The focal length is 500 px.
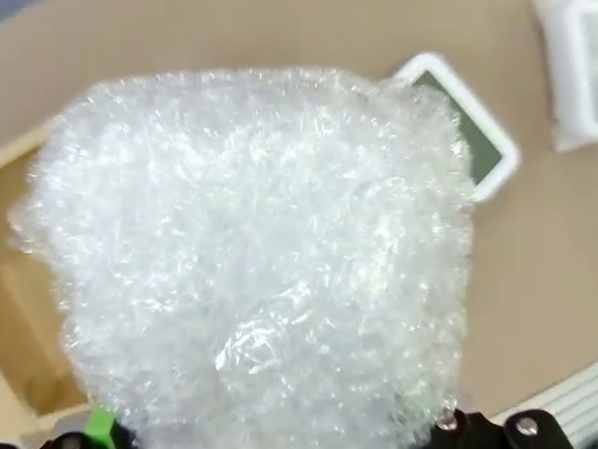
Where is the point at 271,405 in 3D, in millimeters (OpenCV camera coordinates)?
(-5, 36, 96)

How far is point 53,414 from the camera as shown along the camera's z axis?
0.41 metres

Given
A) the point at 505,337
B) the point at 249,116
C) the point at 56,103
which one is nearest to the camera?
the point at 249,116

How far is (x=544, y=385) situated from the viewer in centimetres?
53.5

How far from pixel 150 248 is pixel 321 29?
0.41 metres

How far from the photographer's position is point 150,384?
0.321 feet

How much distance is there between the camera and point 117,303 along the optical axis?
0.304 feet

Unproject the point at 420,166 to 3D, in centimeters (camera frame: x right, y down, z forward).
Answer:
(2.3, -1.1, 9.1)

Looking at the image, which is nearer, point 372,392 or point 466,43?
point 372,392

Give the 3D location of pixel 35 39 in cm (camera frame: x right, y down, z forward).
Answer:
(-25.9, -18.4, 43.1)

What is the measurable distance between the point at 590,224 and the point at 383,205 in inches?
20.40

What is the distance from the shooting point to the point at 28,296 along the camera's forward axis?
18.61 inches

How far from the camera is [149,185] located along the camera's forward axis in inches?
3.41

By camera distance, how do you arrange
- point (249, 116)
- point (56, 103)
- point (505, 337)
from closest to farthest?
point (249, 116) < point (56, 103) < point (505, 337)

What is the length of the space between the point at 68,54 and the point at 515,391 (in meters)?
0.60

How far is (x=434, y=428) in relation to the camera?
0.329ft

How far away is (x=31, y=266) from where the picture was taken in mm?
468

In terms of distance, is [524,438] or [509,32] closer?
[524,438]

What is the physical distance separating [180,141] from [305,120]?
0.02m

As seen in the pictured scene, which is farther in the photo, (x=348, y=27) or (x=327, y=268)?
(x=348, y=27)

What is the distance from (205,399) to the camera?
0.321 ft

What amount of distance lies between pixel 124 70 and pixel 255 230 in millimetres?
417

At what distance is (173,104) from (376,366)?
6.2 centimetres
